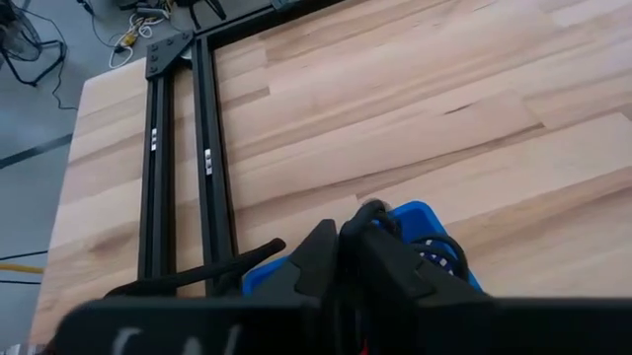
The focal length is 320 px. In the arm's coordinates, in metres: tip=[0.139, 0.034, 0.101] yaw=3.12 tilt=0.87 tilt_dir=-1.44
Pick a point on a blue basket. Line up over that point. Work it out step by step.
Blue basket: pixel (420, 222)
Where the gripper would land: (366, 295)
Error right in the image ≈ 0.033 m
Error up in the image ≈ 0.028 m
Image right, in the arm's axes = (cos(yaw), sin(yaw)) = (cos(3.12), sin(3.12)) = (-1.000, 0.022)
Image up, in the arm's axes = (-sin(yaw), cos(yaw)) = (-0.022, -1.000)
Move = error right · image right + error up · image up = 0.033 · (-1.000, 0.022) + 0.028 · (-0.022, -1.000) = (-0.034, -0.027) m
Goal = tip + move = (0.139, 0.034) + (-0.034, -0.027) = (0.105, 0.007) m
Distance to move = √((-0.034)² + (-0.027)²) = 0.043 m
Lined up before the move (within 0.02 m)? 0.043 ≥ 0.02, so no
